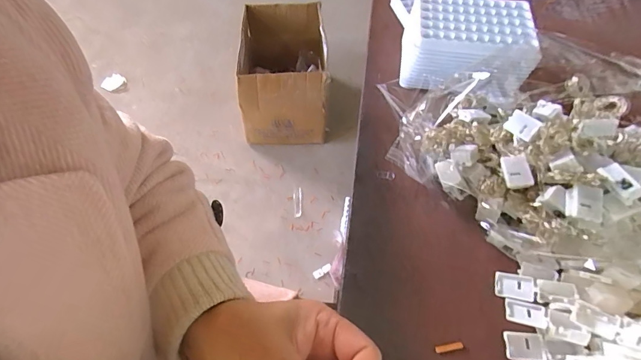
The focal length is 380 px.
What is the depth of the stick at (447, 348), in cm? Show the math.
Endpoints: (434, 350), (463, 345)
True size ≈ 2.4 cm
Size in the image = √((463 − 434)² + (350 − 345)²) = 29 px
Depth = focal length × true size / size in the image = 380 × 2.4 / 29 = 31.4 cm
